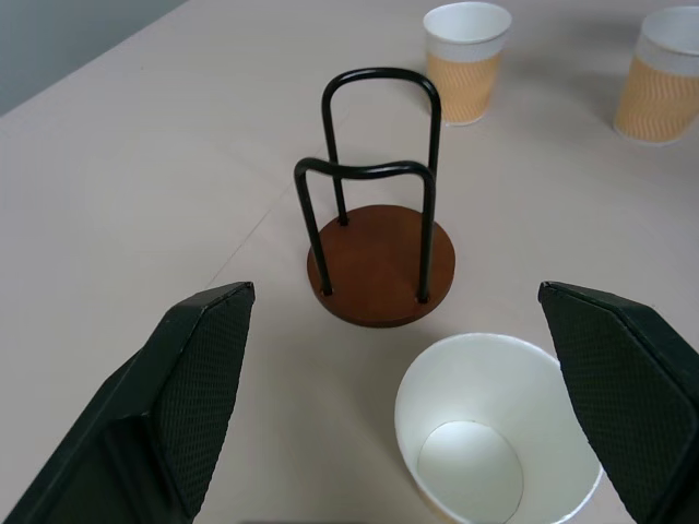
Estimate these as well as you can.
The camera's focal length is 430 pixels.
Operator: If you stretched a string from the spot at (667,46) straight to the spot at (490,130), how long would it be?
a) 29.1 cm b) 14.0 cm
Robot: b)
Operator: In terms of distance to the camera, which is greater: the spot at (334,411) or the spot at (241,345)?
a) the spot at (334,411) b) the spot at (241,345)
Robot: a)
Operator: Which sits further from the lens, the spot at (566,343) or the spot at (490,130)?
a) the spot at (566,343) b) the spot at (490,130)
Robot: b)
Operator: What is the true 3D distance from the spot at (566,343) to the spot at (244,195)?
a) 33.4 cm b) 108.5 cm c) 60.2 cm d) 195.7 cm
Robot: a)
